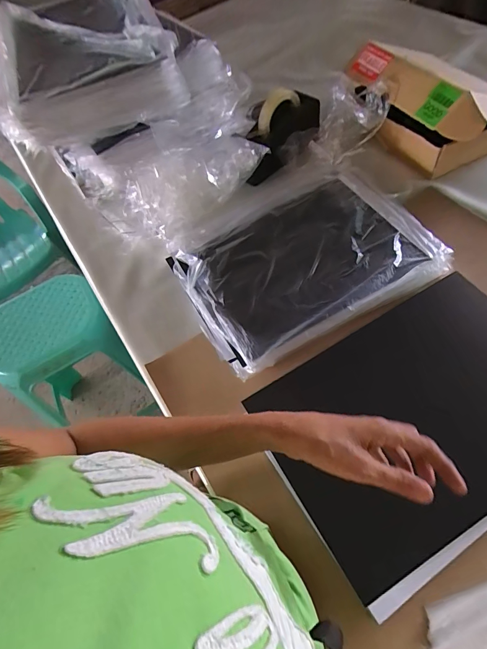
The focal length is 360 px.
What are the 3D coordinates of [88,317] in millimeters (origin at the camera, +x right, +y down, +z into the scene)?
(-442, -20, 1036)

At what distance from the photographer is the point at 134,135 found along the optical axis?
698mm

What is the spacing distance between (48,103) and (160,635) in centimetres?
72.2

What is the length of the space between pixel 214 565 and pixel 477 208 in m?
0.706

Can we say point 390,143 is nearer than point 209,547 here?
No

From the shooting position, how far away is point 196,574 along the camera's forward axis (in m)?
0.206

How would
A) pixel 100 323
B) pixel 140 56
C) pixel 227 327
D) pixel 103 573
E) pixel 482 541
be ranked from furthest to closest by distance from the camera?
pixel 100 323, pixel 140 56, pixel 227 327, pixel 482 541, pixel 103 573

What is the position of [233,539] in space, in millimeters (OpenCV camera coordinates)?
(-7, 154, 262)

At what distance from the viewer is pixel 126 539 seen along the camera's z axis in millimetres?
191

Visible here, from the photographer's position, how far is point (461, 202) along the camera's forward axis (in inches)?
25.75

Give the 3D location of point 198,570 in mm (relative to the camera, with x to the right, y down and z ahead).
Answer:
(-26, 141, 209)

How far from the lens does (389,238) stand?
0.604 m

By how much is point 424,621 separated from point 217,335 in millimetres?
409

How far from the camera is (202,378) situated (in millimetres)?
555

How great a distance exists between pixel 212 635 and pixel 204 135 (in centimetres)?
77.8

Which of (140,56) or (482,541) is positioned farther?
(140,56)

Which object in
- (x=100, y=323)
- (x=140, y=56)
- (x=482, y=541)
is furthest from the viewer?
(x=100, y=323)

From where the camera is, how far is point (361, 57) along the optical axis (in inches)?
28.73

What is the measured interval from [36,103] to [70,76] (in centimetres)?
8.9

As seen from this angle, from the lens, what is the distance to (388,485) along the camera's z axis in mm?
296

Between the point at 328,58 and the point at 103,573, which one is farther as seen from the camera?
the point at 328,58

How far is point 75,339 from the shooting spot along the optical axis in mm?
1012

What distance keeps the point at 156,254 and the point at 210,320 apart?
8.48 inches
